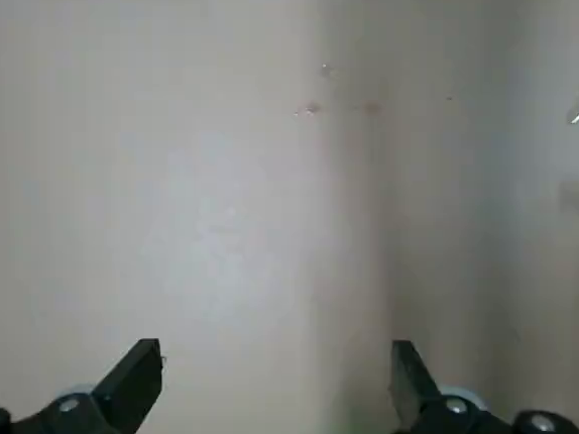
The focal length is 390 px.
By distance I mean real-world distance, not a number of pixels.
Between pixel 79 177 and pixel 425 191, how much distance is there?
0.50m

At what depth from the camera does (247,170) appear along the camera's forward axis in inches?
22.28

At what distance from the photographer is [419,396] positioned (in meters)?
0.10

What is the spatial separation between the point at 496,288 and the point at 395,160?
0.865 feet

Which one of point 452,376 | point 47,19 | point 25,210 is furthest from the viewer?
point 452,376

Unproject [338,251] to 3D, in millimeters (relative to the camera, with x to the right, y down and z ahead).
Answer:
(75, 53, 594)

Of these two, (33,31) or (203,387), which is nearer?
(33,31)

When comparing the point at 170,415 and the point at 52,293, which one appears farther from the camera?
the point at 170,415

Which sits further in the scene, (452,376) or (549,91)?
(452,376)

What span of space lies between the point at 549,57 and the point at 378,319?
0.45 metres

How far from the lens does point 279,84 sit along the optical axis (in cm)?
53.8

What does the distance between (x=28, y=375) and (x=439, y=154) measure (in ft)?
2.42

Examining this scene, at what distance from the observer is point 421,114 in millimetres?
546

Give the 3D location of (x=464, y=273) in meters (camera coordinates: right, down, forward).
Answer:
(0.273, 0.087, 0.601)

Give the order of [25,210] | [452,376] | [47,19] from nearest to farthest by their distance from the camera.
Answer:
1. [47,19]
2. [25,210]
3. [452,376]

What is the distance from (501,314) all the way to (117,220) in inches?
24.25

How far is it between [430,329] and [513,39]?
17.41 inches

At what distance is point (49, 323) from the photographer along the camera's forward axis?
2.047 feet

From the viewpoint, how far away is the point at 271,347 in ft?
2.07

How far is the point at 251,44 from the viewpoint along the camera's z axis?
0.53 m

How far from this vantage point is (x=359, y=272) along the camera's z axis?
1.972 ft

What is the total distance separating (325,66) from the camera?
0.53 metres

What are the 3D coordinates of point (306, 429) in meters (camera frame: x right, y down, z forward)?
(0.029, 0.367, 0.669)
